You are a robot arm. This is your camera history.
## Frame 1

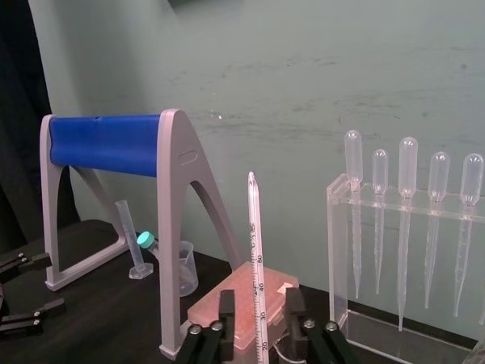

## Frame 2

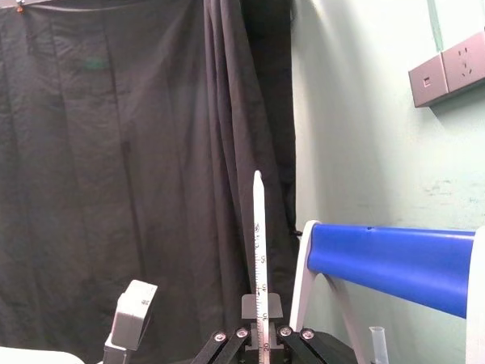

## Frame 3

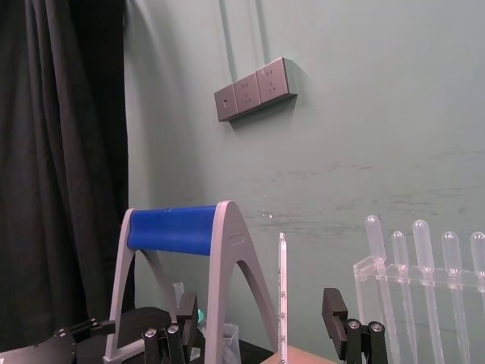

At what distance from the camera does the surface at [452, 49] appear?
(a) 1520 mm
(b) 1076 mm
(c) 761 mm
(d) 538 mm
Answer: d
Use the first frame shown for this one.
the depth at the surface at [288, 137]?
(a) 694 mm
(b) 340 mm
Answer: a
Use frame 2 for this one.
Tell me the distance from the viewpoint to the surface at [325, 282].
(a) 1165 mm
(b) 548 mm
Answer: a
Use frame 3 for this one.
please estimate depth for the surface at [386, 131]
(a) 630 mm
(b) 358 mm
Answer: a
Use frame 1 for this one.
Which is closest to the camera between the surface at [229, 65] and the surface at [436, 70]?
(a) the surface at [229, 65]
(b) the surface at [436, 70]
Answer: b
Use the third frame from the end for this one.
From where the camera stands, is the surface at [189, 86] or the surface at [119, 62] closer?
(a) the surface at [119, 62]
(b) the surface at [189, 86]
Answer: b
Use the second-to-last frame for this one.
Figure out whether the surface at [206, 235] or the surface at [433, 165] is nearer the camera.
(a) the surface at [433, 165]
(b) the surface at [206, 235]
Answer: a
